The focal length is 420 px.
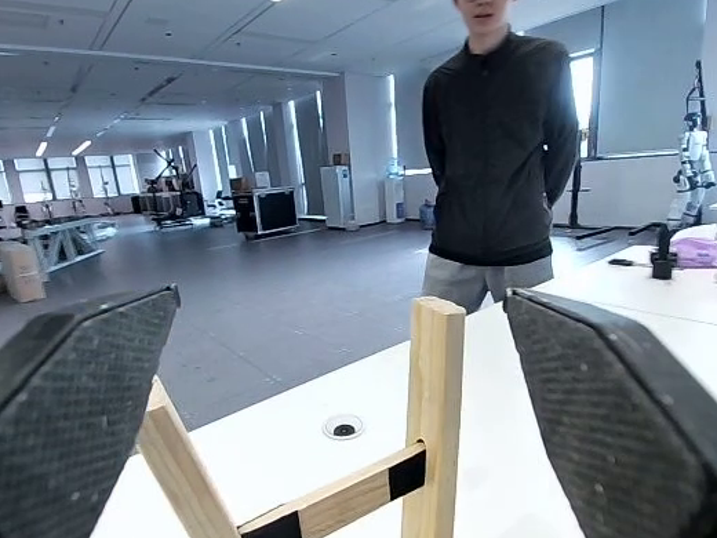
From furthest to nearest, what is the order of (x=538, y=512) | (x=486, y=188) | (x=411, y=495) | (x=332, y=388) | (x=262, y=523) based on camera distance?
(x=486, y=188) → (x=332, y=388) → (x=538, y=512) → (x=411, y=495) → (x=262, y=523)

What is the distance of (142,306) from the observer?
0.275ft

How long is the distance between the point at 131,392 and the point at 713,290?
1.199 m

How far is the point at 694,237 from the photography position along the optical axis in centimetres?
109.1

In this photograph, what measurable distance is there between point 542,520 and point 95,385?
436 millimetres

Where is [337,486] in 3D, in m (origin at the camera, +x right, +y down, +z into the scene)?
(-0.011, 0.107, 0.203)

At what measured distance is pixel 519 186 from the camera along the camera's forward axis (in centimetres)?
118.7

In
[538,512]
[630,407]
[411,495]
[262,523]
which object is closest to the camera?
[630,407]

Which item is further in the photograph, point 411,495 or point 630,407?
point 411,495

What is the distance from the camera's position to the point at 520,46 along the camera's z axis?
1.112 metres

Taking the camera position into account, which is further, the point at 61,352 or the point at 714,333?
the point at 714,333

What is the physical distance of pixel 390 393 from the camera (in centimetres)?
60.7

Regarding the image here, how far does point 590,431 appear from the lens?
0.066 m

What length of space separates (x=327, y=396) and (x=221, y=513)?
442 millimetres

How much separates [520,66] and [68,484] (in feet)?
4.170

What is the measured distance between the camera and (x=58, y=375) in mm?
59

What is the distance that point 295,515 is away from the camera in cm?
19.4

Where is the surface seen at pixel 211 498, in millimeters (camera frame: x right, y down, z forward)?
(-62, 97, 174)

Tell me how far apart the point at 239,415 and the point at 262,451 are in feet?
0.299

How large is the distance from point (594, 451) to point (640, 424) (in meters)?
0.013

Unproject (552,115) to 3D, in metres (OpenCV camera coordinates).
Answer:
(0.519, -0.412, 1.143)

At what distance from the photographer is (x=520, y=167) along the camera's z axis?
3.831ft
